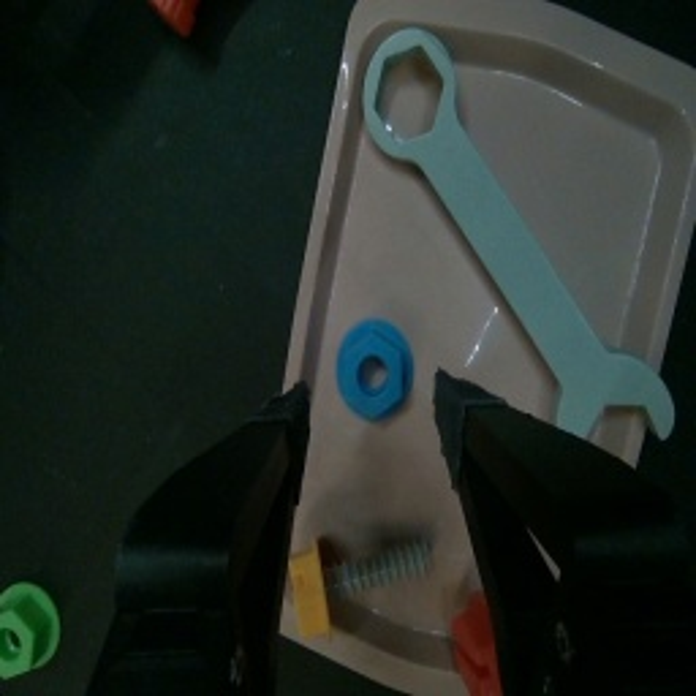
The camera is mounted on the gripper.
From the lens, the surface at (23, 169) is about 19.1 cm away.
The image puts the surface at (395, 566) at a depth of 17.7 cm.
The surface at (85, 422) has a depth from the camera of 19.8 cm.
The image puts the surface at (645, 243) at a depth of 17.3 cm.
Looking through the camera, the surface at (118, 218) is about 19.0 cm away.
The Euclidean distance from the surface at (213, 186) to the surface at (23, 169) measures 8.9 cm.
